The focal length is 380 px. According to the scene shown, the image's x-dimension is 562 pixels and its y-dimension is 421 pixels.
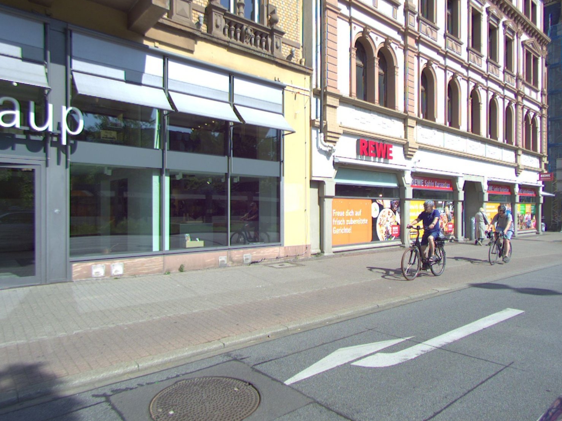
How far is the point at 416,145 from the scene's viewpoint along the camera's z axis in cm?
1514

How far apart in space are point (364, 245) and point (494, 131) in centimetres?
1285

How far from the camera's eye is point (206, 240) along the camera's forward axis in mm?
11020

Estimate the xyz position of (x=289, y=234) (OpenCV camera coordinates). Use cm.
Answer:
(24, 67, 1096)

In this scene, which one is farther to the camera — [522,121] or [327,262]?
[522,121]

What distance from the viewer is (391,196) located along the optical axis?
616 inches

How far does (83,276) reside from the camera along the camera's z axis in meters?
7.26

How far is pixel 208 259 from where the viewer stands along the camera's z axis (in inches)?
357

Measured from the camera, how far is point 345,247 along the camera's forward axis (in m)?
12.9

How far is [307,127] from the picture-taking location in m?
11.4

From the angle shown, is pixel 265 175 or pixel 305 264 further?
pixel 265 175

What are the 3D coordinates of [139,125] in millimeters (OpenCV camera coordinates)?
(-3346, -1939, 8807)

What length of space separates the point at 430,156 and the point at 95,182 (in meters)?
13.1

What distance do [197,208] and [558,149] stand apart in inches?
1173

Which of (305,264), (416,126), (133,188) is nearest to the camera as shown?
(133,188)

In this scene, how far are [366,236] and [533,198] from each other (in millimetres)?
19384

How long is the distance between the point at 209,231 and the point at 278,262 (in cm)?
425

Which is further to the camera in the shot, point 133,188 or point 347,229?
point 347,229

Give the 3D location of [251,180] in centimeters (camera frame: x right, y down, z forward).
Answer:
(-100, -100, 1295)

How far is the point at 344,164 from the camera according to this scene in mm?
12625

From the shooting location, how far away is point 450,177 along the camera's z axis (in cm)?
1789

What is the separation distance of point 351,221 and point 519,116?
53.9ft

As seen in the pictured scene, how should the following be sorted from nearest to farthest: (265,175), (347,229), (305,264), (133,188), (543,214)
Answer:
(133,188), (305,264), (265,175), (347,229), (543,214)
